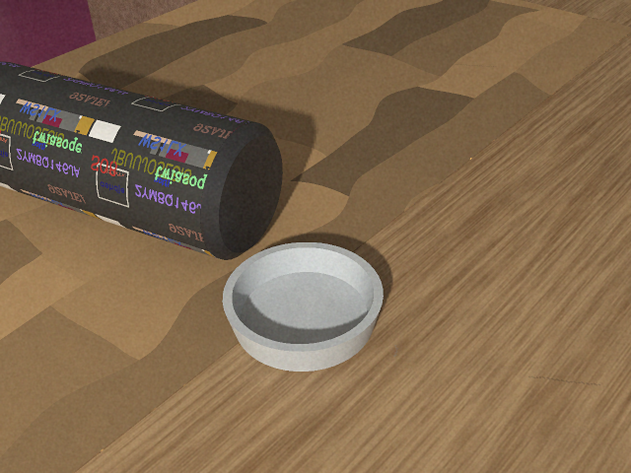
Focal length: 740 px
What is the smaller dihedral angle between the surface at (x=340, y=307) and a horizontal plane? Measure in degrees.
~0 deg.
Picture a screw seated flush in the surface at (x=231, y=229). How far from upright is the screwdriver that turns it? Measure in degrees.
~90 deg.
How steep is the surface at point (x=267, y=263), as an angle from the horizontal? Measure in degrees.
~78 deg.
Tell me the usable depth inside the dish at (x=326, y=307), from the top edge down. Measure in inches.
~0.4 inches.
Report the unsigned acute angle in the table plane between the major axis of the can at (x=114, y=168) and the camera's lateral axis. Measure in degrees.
~28 deg.
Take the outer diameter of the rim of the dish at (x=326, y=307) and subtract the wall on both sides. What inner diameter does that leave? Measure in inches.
~1.9 inches.
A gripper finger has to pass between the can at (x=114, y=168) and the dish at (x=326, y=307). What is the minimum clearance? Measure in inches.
~0.3 inches.
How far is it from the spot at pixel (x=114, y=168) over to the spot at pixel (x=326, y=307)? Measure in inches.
~3.6 inches.
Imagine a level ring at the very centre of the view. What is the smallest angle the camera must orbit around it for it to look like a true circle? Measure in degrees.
~52 deg.
